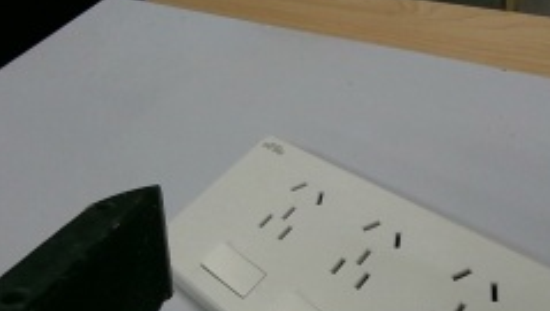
Q: Depth reading at the spot at pixel (x=498, y=155)?
A: 248 mm
Q: Tell me how far into the scene the spot at pixel (x=196, y=247) sits, measured from the camera.
A: 231 mm
Q: Of the spot at pixel (x=440, y=95) and the spot at pixel (x=477, y=277), which has the smaller depth?
A: The spot at pixel (x=477, y=277)
Q: Tell me how far into the scene the spot at pixel (x=286, y=67) sits, measured from the camera.
A: 359 mm
Q: The spot at pixel (x=424, y=97) closer than 200 mm to the lens? Yes or no?
A: No
Q: quick q: the spot at pixel (x=385, y=229) under 100 mm from the cam? Yes or no?
A: No
Q: The spot at pixel (x=498, y=155) from the spot at pixel (x=385, y=229), distance?
A: 87 mm
